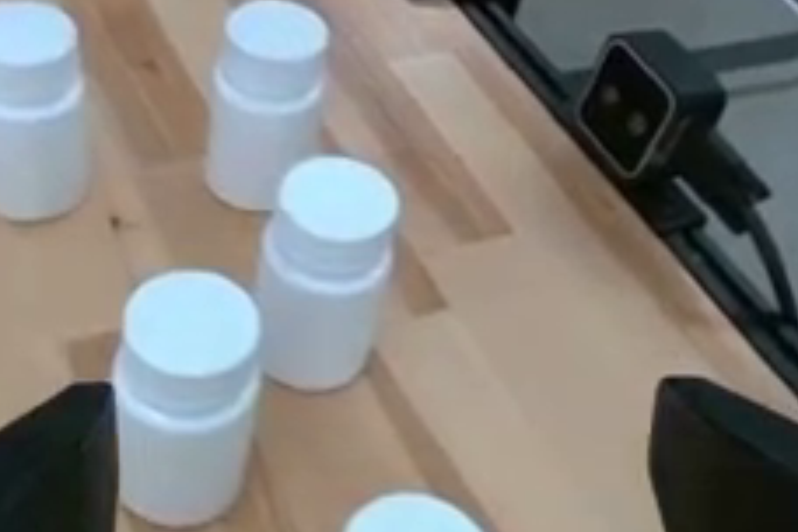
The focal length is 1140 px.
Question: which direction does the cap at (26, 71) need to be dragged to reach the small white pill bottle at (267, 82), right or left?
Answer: right

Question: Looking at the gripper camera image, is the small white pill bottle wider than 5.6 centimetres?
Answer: no

